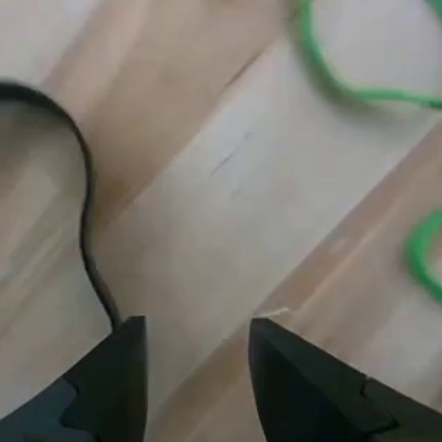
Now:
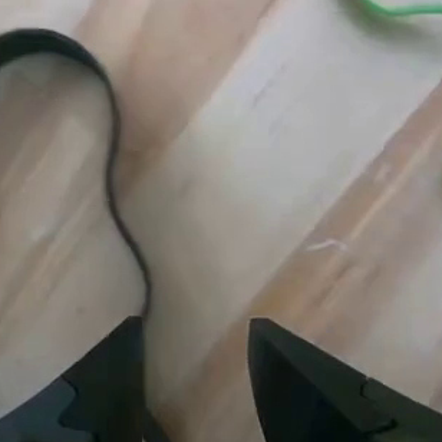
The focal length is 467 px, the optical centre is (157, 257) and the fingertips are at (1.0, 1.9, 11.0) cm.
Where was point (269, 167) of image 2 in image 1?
[230, 231]
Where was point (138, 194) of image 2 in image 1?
[101, 246]
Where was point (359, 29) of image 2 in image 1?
[326, 106]
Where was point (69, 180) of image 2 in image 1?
[27, 228]
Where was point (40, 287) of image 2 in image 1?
out of view
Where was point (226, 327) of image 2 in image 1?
[182, 381]
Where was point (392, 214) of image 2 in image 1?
[345, 287]
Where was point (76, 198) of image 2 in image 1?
[33, 247]
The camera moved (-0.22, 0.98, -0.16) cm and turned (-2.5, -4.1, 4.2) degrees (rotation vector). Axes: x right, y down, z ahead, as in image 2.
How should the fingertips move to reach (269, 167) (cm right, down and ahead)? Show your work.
In image 1: (230, 231)
Lens distortion: small
Corrected for the turn = (230, 231) rotated by (2.5, 4.1, -4.2) degrees = (262, 203)
Parallax in y = 203 - 167 = 36 px
Pixels from centre = 203 - 257 = -54 px
Depth = (focal length * move down - pixels from centre * move ahead) / parallax = (467 * 0.98 - (-54) * (-0.16)) / 36 = (457.66 - 8.64) / 36 = 449.02 / 36 = 12.5 cm
Right of the camera = (x - centre x) * depth / focal length = (269 - 157) * 12.5 / 467 = 3.0 cm
Down from the camera = (y - centre y) * depth / focal length = (167 - 257) * 12.5 / 467 = -2.4 cm
Offset = (right, down, depth) - fingertips = (3.0, -2.4, 12.5) - (1.0, 1.9, 11.0) = (2.0, -4.3, 1.5) cm
Between the fingers? no
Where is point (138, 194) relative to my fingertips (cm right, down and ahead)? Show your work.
In image 1: (101, 246)
Lens distortion: small
Corrected for the turn = (101, 246) rotated by (2.5, 4.1, -4.2) degrees = (133, 229)
Parallax in y = 229 - 194 = 35 px
Pixels from centre = 229 - 257 = -28 px
Depth = (focal length * move down - pixels from centre * move ahead) / parallax = (467 * 0.98 - (-28) * (-0.16)) / 35 = (457.66 - 4.48) / 35 = 453.18 / 35 = 12.9 cm
Right of the camera = (x - centre x) * depth / focal length = (138 - 157) * 12.9 / 467 = -0.5 cm
Down from the camera = (y - centre y) * depth / focal length = (194 - 257) * 12.9 / 467 = -1.7 cm
Offset = (right, down, depth) - fingertips = (-0.5, -1.7, 12.9) - (1.0, 1.9, 11.0) = (-1.5, -3.6, 1.9) cm
Between the fingers? no
